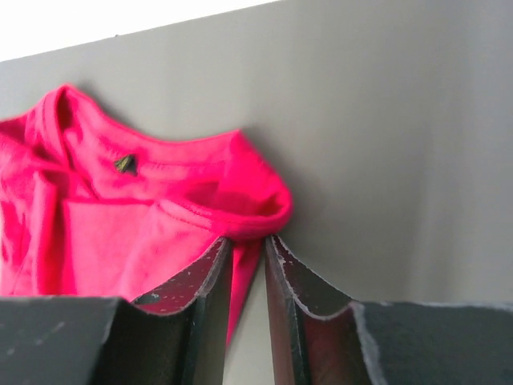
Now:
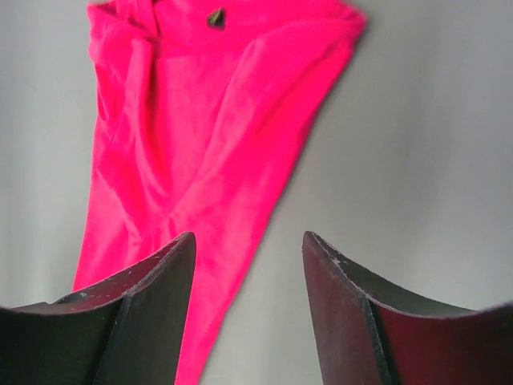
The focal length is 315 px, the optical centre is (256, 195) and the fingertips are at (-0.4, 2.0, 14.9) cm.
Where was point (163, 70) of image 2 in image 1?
[69, 215]
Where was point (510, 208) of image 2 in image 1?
out of view
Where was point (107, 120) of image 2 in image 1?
[9, 263]
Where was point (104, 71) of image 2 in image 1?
[8, 206]
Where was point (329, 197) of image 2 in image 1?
out of view
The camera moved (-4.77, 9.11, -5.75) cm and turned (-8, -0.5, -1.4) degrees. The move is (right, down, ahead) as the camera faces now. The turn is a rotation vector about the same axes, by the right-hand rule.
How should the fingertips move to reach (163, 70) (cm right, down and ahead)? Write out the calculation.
Match in image 1: (69, 215)
Lens distortion: small
Without the rotation = (69, 215) rotated by (8, 0.5, 1.4) degrees = (72, 166)
Parallax in y = 166 - 70 = 96 px
Pixels from centre = 166 - 195 = -29 px
Depth = (focal length · move down - pixels from centre · move ahead) / parallax = (315 · 9.11 - (-29) · (-5.75)) / 96 = (2869.65 - 166.75) / 96 = 2702.9 / 96 = 28.2 cm
Right of the camera = (x - centre x) · depth / focal length = (163 - 256) · 28.2 / 315 = -8.3 cm
Down from the camera = (y - centre y) · depth / focal length = (70 - 195) · 28.2 / 315 = -11.2 cm
From the fingertips = (right, down, depth) - fingertips = (-8.3, -11.2, 28.2) - (-0.4, 2.0, 14.9) = (-7.9, -13.2, 13.3) cm
Is that point where the fingertips would close? no
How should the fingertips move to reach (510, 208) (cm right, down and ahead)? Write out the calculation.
Match in image 1: out of view, so can't triangulate
Depth ≈ 17.5 cm
Right of the camera ≈ 14.4 cm
Down from the camera ≈ 0.7 cm
From the fingertips = (right, down, depth) - fingertips = (14.4, 0.7, 17.5) - (-0.4, 2.0, 14.9) = (14.8, -1.3, 2.6) cm
Is that point where the fingertips would close? no
